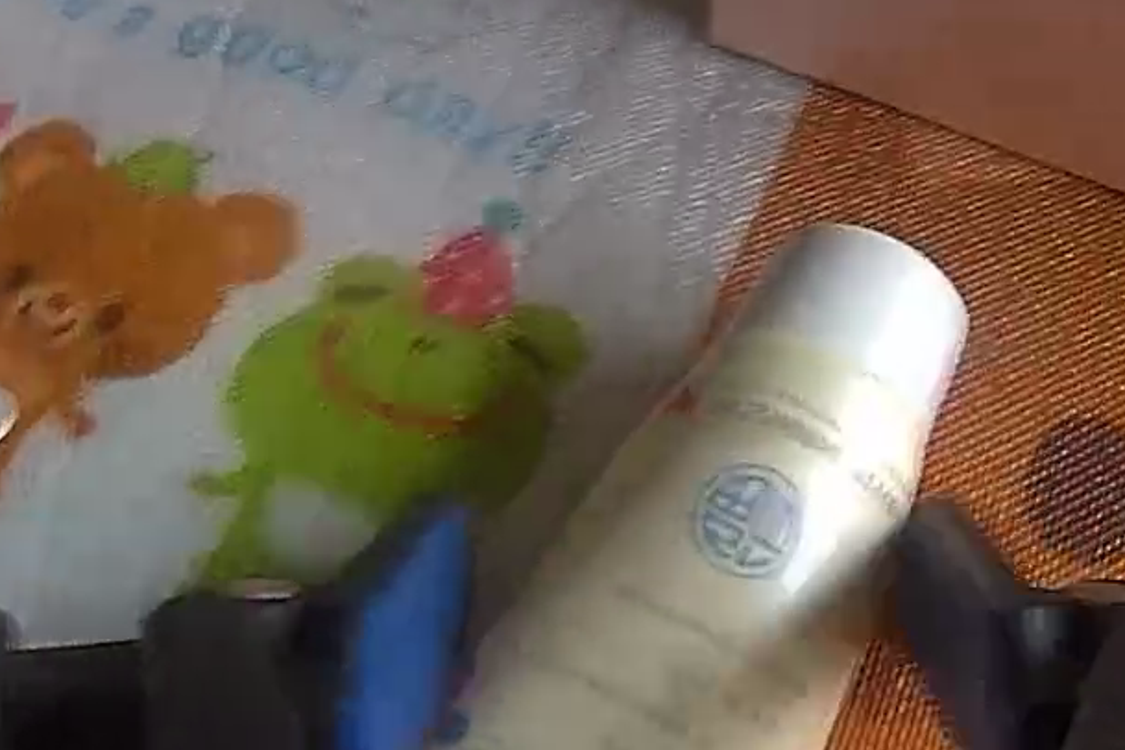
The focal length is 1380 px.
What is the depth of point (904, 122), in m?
0.228
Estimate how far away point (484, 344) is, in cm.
19.4
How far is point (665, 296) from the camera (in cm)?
20.1
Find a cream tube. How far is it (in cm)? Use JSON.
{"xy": [654, 701], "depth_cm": 12.0}
